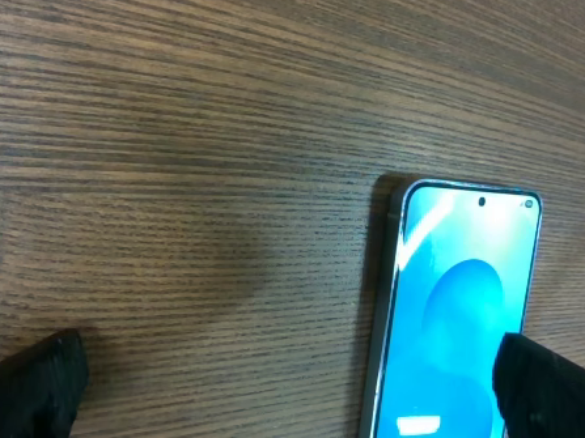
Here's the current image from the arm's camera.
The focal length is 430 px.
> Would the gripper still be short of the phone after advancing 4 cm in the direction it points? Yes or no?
yes
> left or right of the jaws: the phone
right
